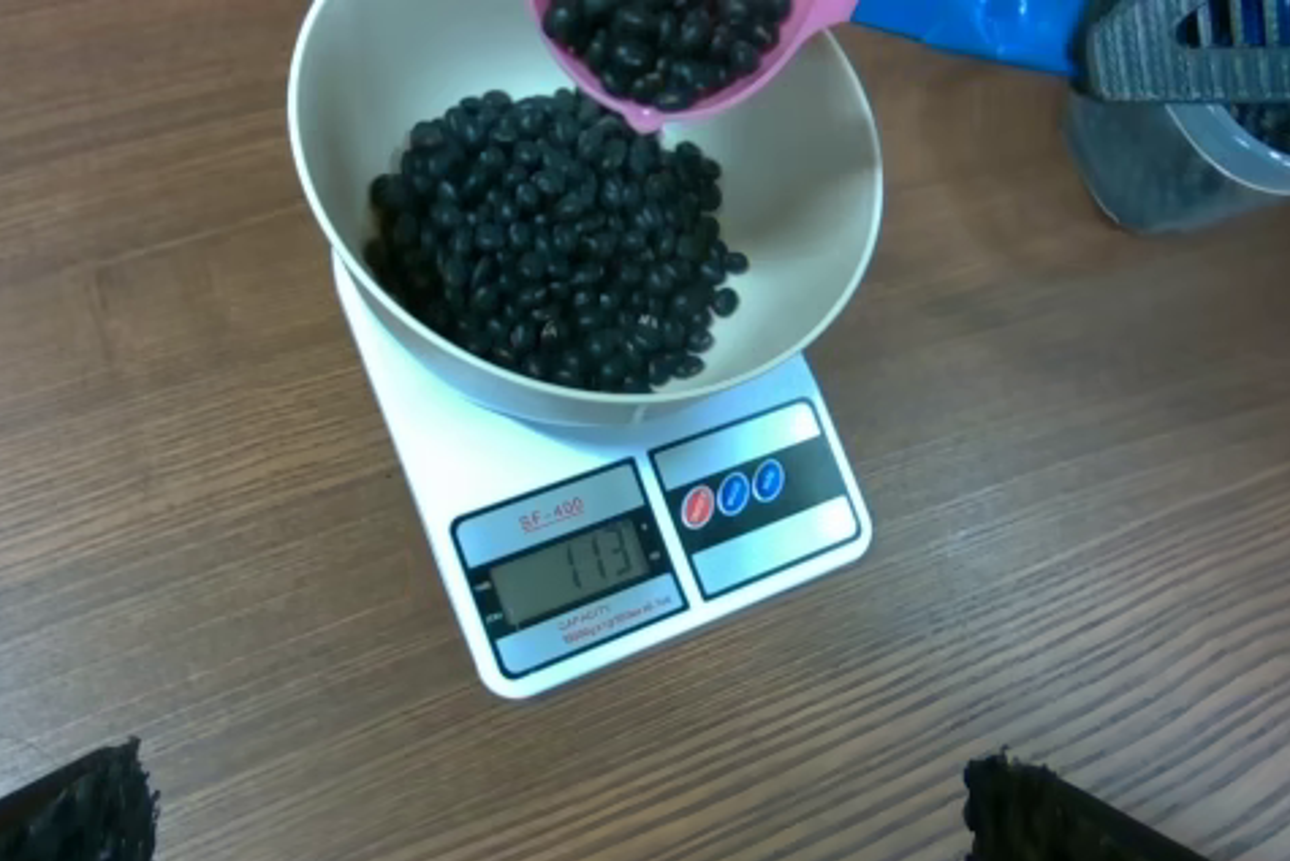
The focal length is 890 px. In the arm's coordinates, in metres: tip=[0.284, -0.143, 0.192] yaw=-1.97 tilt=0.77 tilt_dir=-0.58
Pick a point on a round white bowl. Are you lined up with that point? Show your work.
Round white bowl: at (821, 232)
Going straight down, the gripper lands at: (471, 775)
Offset right in the image ≈ 0.097 m
Offset up in the image ≈ 0.162 m
Image right, in the arm's axes = (cos(yaw), sin(yaw)) = (cos(-1.97), sin(-1.97)) = (-0.389, -0.921)
Image up, in the arm's axes = (-sin(yaw), cos(yaw)) = (0.921, -0.389)
Move = offset right × image right + offset up × image up = 0.097 × (-0.389, -0.921) + 0.162 × (0.921, -0.389) = (0.111, -0.152) m
Target = tip + move = (0.284, -0.143) + (0.111, -0.152) = (0.395, -0.295) m
Distance to move = √(0.111² + (-0.152)²) = 0.188 m
Lined up (within 0.02 m)? 0.188 ≥ 0.02, so no
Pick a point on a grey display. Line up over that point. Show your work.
Grey display: at (577, 566)
Going straight down, the gripper lands at: (471, 775)
Offset right in the image ≈ 0.030 m
Offset up in the image ≈ 0.067 m
Image right, in the arm's axes = (cos(yaw), sin(yaw)) = (cos(-1.97), sin(-1.97)) = (-0.389, -0.921)
Image up, in the arm's axes = (-sin(yaw), cos(yaw)) = (0.921, -0.389)
Move = offset right × image right + offset up × image up = 0.030 × (-0.389, -0.921) + 0.067 × (0.921, -0.389) = (0.050, -0.054) m
Target = tip + move = (0.284, -0.143) + (0.050, -0.054) = (0.334, -0.197) m
Distance to move = √(0.050² + (-0.054)²) = 0.074 m
Already lined up (within 0.02 m)? 0.074 ≥ 0.02, so no
